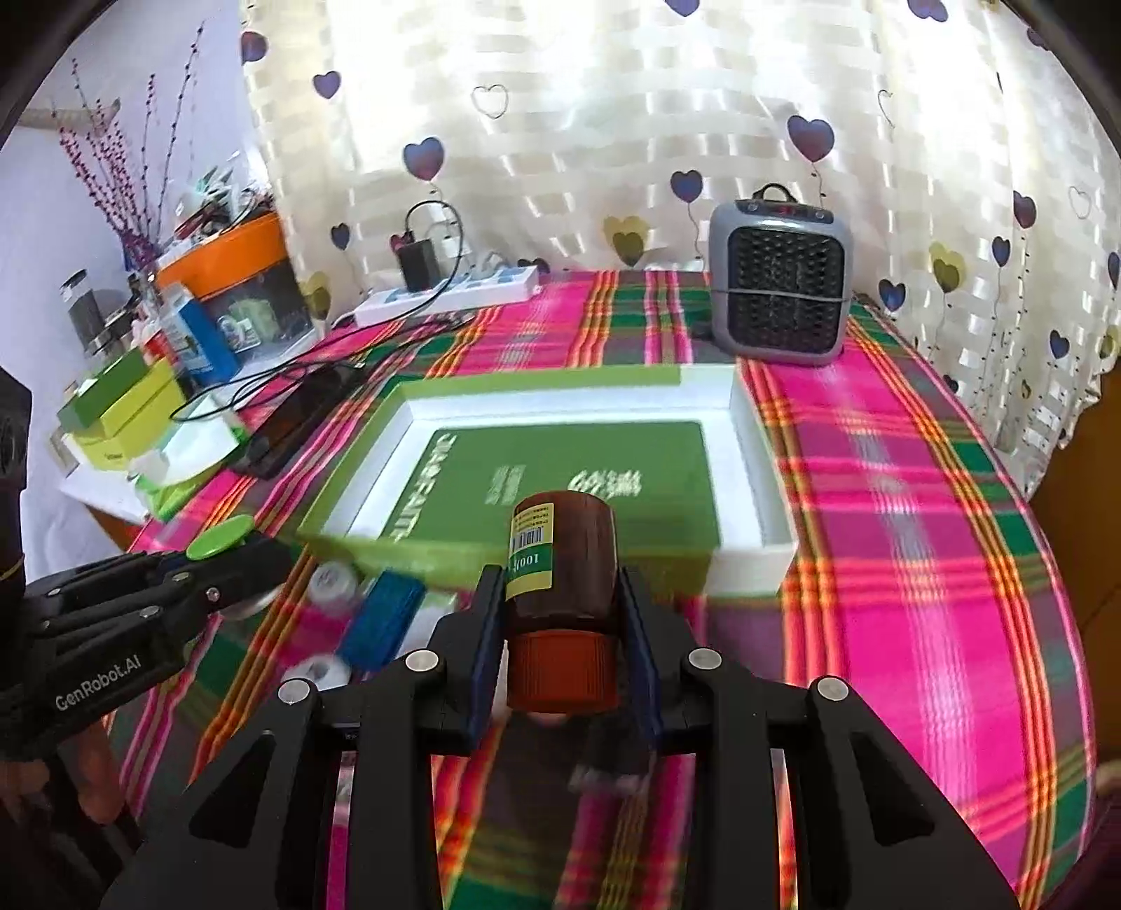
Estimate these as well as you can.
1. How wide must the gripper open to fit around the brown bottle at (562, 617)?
around 2.6 cm
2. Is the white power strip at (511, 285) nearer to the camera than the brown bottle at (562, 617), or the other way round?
the brown bottle
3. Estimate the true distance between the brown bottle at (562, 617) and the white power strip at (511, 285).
around 45.9 cm
